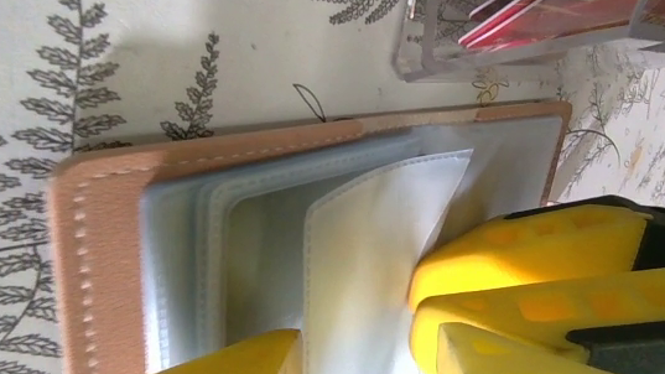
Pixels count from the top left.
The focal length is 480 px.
If I want the fingers aimed exactly at the wallet, how do I shift them without going forward (cm)? Answer in JSON. Use signs: + is right and down.
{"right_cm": -3.0, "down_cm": -2.4}
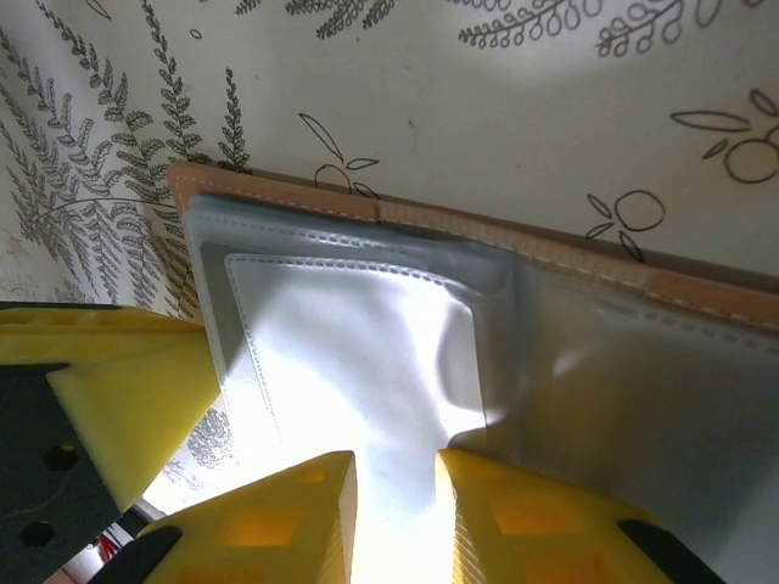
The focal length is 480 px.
If I want the fingers aimed exactly at the wallet, how do I shift them without going forward (cm)? Answer in JSON. Use signs: + is right and down.
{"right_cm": -0.1, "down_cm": -2.9}
